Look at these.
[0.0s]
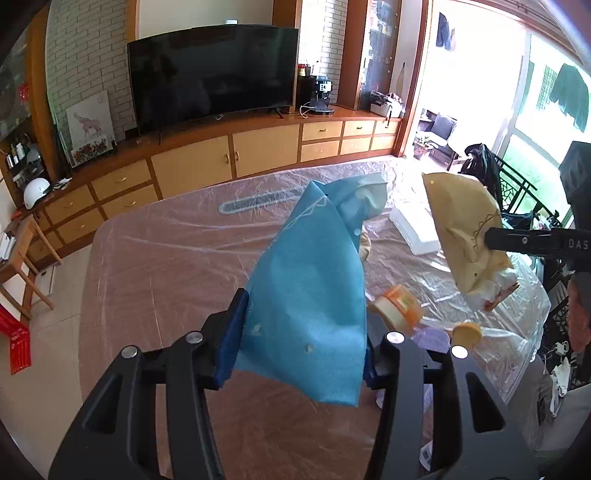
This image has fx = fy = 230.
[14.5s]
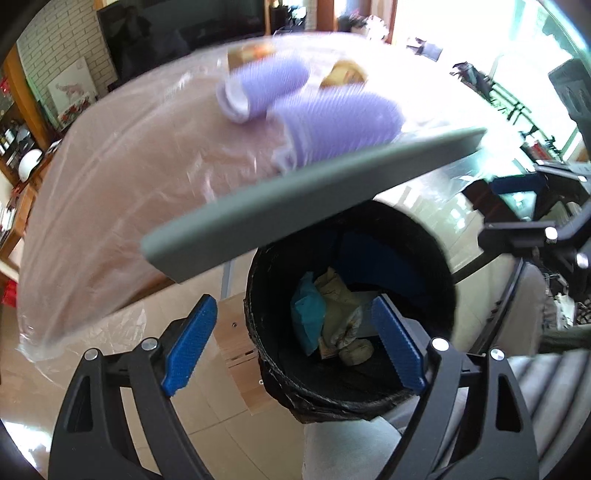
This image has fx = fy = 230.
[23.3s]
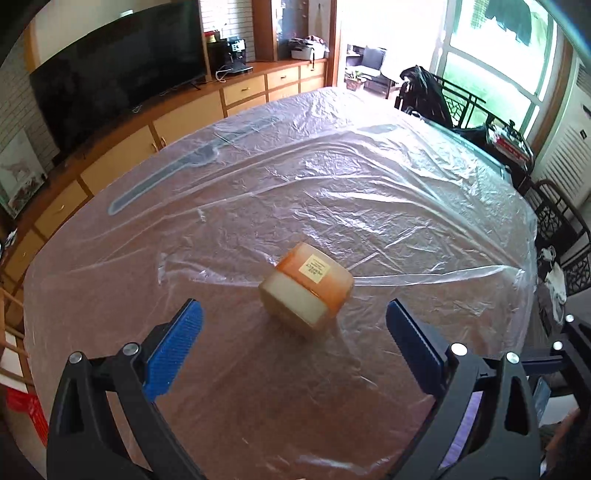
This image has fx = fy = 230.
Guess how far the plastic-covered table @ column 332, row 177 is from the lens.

0.219 m

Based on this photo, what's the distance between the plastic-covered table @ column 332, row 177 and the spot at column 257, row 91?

1.859 m

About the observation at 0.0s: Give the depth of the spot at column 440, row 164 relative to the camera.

2.446 m

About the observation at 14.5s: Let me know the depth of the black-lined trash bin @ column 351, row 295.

0.328 m

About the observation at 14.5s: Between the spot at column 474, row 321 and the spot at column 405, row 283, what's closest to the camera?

The spot at column 405, row 283

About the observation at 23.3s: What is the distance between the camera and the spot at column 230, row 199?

0.202 m

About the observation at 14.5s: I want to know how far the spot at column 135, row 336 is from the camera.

0.299 m

